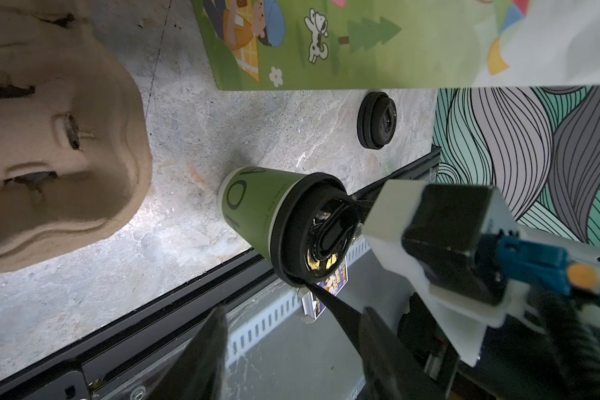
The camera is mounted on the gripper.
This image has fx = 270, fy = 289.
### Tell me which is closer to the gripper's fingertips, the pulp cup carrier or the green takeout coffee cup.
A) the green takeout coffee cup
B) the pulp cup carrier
A

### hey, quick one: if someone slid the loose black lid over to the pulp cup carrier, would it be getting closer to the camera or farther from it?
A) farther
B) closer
B

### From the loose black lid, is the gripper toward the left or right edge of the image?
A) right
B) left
B

